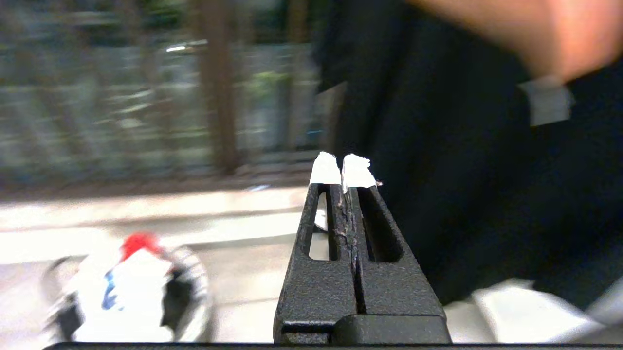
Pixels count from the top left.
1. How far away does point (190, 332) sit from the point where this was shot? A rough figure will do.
It's roughly 28 inches from the lens.
